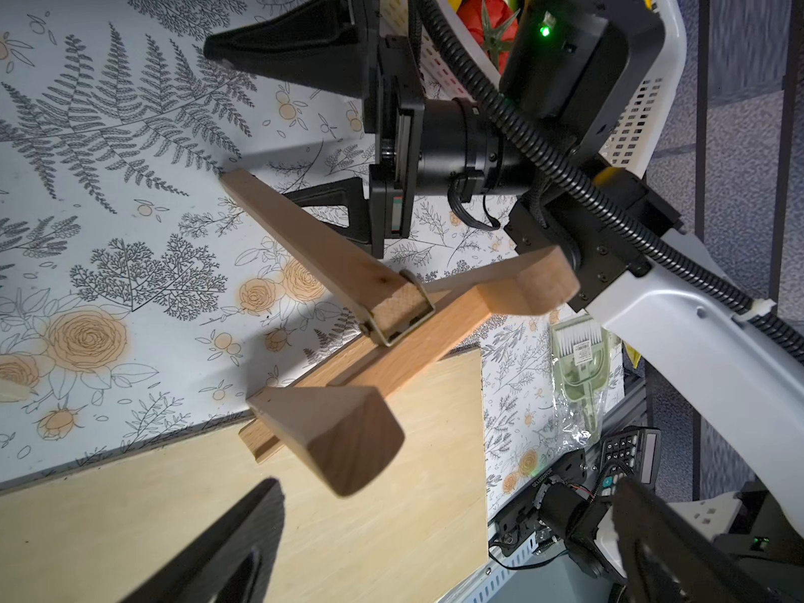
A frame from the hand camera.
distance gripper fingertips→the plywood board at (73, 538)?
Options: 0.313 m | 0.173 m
0.313 m
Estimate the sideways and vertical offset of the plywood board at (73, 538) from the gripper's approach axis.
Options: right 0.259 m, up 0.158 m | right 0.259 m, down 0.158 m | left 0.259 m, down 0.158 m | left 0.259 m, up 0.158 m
left 0.259 m, down 0.158 m
